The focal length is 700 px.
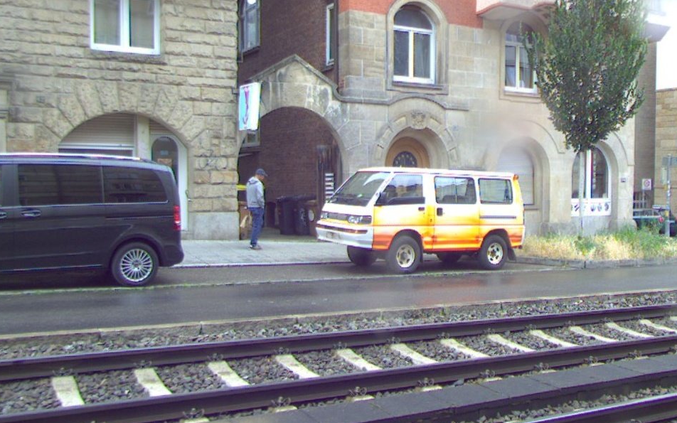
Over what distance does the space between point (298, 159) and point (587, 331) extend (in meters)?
13.1

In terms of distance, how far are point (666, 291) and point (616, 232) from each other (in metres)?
6.30

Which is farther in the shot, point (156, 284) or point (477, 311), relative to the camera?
point (156, 284)

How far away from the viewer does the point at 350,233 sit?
12.6 metres

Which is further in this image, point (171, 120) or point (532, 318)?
point (171, 120)

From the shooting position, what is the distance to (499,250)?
47.2 ft

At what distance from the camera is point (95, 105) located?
14895mm

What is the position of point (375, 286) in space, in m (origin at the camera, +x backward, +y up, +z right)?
(-12.95, -1.32, 0.70)

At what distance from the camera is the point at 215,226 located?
16210 millimetres

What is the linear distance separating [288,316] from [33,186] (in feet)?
15.1

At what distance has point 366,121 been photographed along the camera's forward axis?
18064mm

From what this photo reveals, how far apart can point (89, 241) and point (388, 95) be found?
9919 millimetres

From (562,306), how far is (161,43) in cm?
1050

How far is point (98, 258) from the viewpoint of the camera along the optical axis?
34.6 feet

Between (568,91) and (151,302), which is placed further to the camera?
(568,91)

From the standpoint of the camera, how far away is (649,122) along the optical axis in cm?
4487

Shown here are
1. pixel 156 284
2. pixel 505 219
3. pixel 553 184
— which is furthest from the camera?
pixel 553 184

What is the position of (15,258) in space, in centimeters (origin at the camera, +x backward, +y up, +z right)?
(-999, -63, -449)

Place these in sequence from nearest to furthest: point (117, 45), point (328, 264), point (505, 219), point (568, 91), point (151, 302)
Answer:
point (151, 302) < point (328, 264) < point (505, 219) < point (117, 45) < point (568, 91)

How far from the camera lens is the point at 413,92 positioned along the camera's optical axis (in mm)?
18669

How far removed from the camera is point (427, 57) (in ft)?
63.0

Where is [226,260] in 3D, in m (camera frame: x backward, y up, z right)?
(-13.42, -0.90, -2.12)

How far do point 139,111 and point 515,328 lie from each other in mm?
10358
